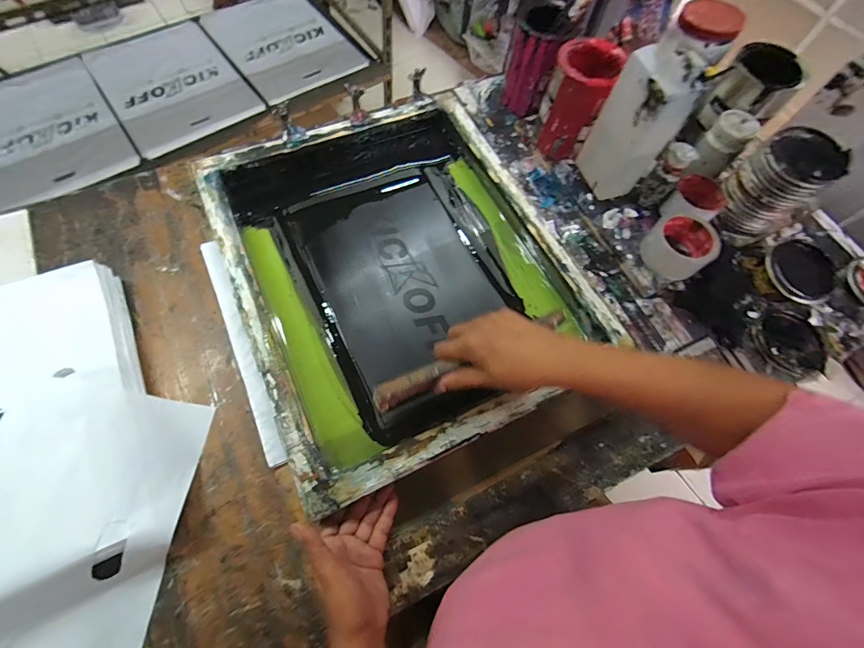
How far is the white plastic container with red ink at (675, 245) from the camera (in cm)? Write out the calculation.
Endpoints: (639, 249), (720, 248)
Real size ~ 12.7 cm
Size in pixels = sqrt((720 - 639)**2 + (249 - 248)**2) = 81 px
Focal length ~ 390 px
Depth = focal length * real size / size in pixels = 390 * 12.7 / 81 = 61.1 cm
